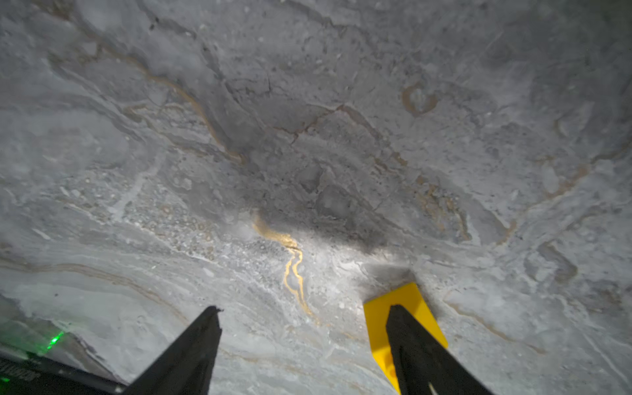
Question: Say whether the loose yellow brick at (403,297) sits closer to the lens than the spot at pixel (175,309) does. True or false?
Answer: True

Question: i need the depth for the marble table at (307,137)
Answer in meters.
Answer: Around 0.103 m

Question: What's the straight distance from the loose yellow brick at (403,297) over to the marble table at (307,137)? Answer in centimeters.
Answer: Around 9.3 cm

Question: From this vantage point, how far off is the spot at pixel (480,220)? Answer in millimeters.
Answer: Around 107 mm

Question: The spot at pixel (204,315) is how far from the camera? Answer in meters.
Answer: Around 0.086 m

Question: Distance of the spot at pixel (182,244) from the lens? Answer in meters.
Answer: Around 0.128 m

